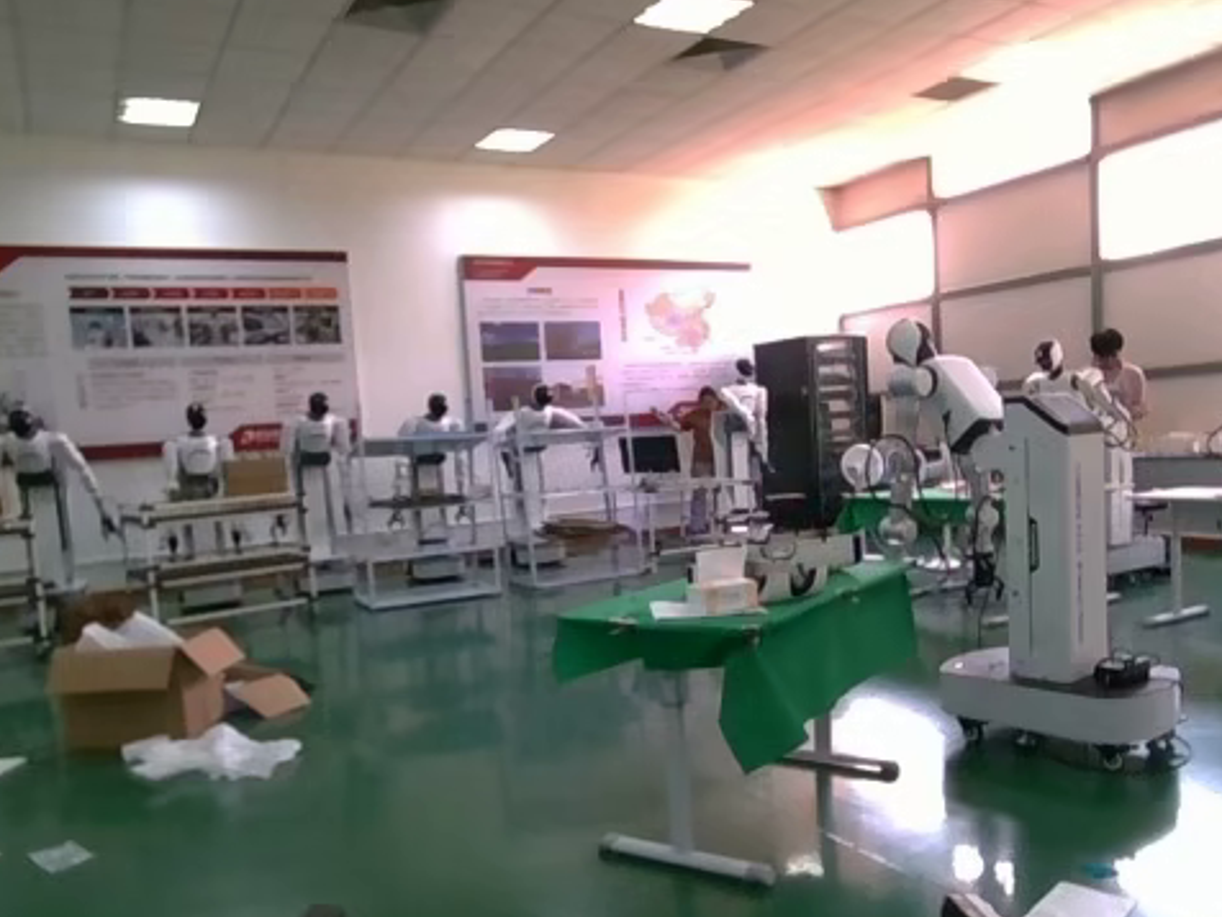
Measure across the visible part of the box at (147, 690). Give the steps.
Real size ~ 36.7 cm
Endpoints: (143, 648), (153, 735)
Size in the image = sqrt((153 - 143)**2 + (735 - 648)**2) = 88 px
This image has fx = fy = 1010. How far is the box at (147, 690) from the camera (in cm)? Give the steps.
Distance = focal length * real size / size in the image = 1010 * 36.7 / 88 = 421.2 cm
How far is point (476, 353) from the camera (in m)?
8.68
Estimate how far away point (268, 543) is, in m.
7.40
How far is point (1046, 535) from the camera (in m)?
3.29
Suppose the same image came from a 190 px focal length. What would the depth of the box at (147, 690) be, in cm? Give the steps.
Distance = focal length * real size / size in the image = 190 * 36.7 / 88 = 79.2 cm
